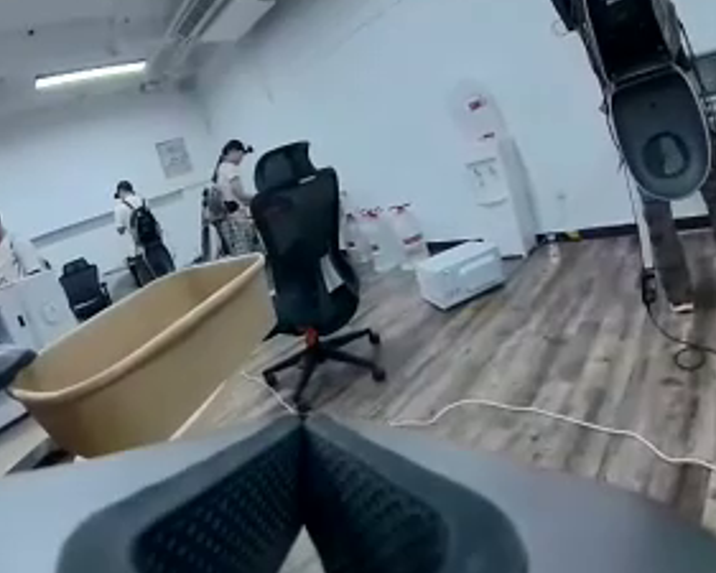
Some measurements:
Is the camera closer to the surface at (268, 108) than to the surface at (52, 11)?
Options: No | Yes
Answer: No
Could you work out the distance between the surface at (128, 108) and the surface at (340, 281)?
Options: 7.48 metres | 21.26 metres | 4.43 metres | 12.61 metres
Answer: 4.43 metres
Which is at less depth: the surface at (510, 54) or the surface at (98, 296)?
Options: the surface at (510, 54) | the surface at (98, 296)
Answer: the surface at (510, 54)
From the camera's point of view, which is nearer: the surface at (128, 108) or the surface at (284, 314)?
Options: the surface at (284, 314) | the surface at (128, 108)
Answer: the surface at (284, 314)
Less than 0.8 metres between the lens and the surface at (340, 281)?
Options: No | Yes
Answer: No
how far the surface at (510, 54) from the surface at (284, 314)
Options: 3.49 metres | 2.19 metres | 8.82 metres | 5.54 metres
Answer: 2.19 metres
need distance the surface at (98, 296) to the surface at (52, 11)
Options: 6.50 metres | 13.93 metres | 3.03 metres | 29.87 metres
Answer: 3.03 metres
